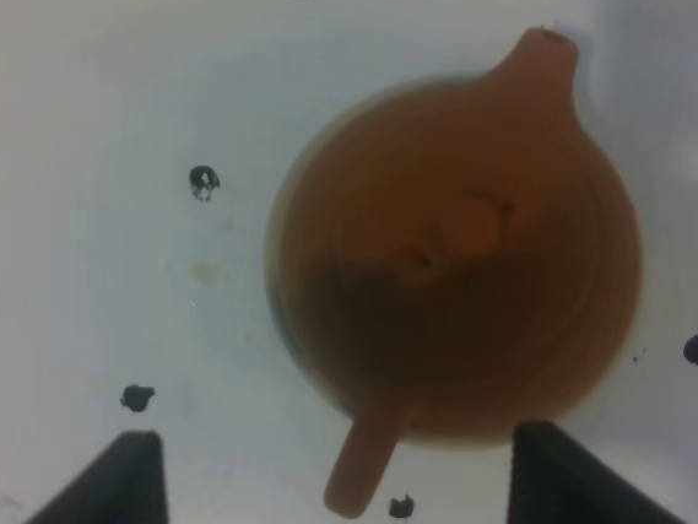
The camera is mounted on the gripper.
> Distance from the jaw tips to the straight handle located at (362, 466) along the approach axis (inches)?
Approx. 1.6in
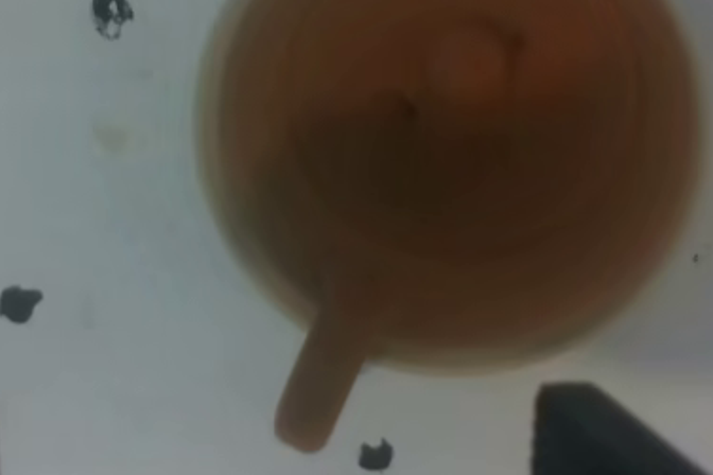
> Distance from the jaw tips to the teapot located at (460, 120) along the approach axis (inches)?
Approx. 3.0in
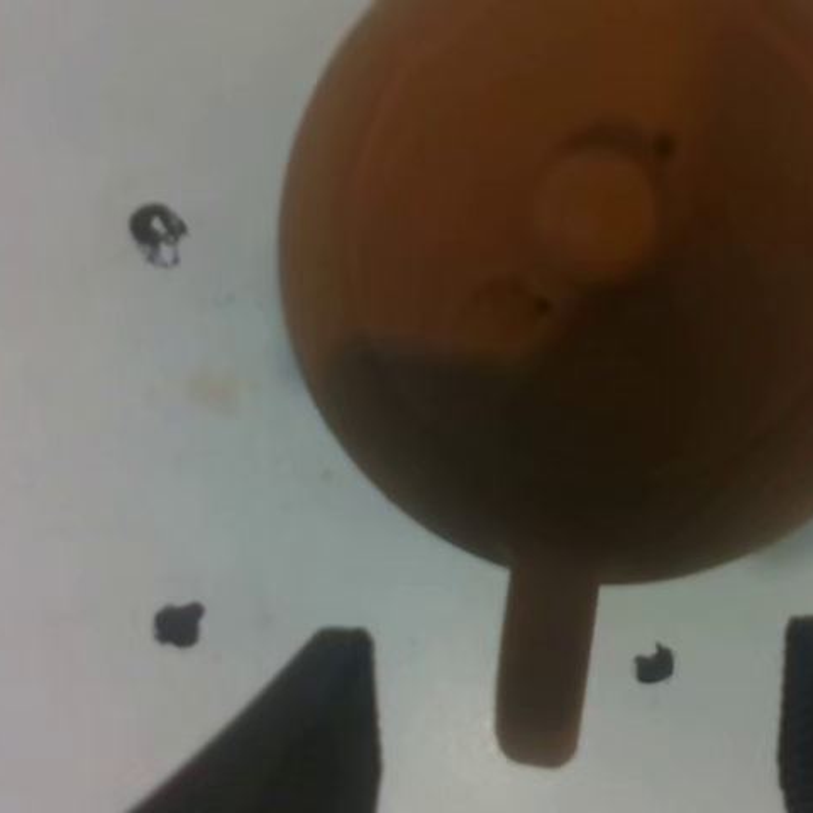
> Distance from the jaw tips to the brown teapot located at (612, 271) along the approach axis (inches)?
Approx. 0.3in
